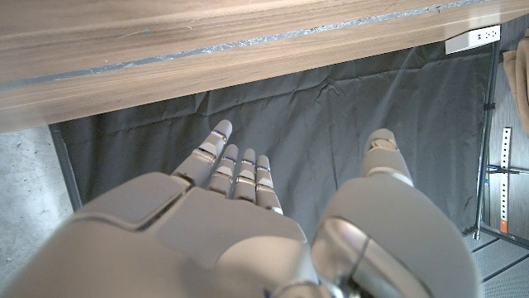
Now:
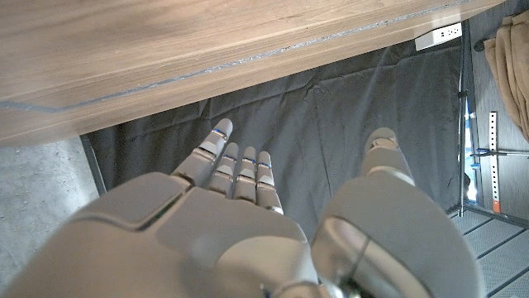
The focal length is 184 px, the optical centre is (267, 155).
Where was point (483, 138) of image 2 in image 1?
[495, 154]
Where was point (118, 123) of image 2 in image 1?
[96, 113]
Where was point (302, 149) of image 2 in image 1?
[311, 156]
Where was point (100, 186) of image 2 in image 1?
[71, 187]
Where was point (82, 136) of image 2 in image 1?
[51, 126]
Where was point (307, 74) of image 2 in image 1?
[321, 72]
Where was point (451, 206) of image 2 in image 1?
[467, 228]
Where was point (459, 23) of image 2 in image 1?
[498, 26]
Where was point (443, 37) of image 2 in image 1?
[479, 40]
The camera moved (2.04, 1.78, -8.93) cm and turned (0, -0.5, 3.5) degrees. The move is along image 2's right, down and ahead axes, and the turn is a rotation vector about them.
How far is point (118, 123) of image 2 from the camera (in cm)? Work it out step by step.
Match in image 1: (96, 113)
Lens distortion: small
Without the rotation = (96, 113) rotated by (0, 0.5, -3.5) degrees = (97, 124)
Parallax in x = 97 - 118 = -21 px
Pixels from centre = 97 - 267 = -170 px
Depth = (focal length * move right - pixels from centre * move ahead) / parallax = (184 * 2.04 - (-170) * (-8.93)) / (-21) = (375.36 - 1518.1) / (-21) = -1142.74 / (-21) = 54.4 cm
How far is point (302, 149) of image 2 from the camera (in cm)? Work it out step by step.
Match in image 1: (311, 156)
Lens distortion: small
Without the rotation = (311, 156) rotated by (0, 0.5, -3.5) degrees = (313, 153)
Parallax in x = 313 - 302 = 11 px
Pixels from centre = 313 - 267 = 46 px
Depth = (focal length * move right - pixels from centre * move ahead) / parallax = (184 * 2.04 - 46 * (-8.93)) / 11 = (375.36 - (-410.78)) / 11 = 786.14 / 11 = 71.5 cm
